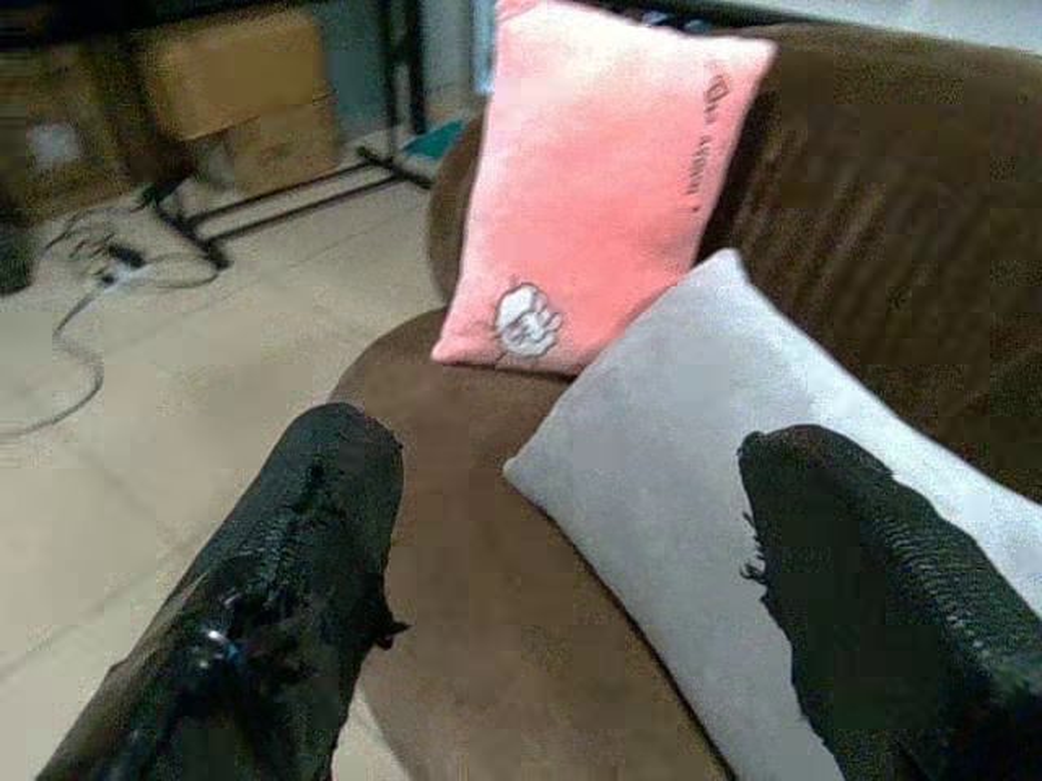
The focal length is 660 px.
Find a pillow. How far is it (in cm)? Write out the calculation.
Location: (612, 121)
Opposite edges: (478, 177), (706, 220)
Size in the image = √((706 − 478)² + (220 − 177)²) = 232 px
True size ≈ 23.9 cm
Depth = focal length × true size / size in the image = 660 × 23.9 / 232 = 68.0 cm
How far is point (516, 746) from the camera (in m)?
0.476
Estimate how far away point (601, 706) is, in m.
0.486
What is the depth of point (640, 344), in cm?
52.2
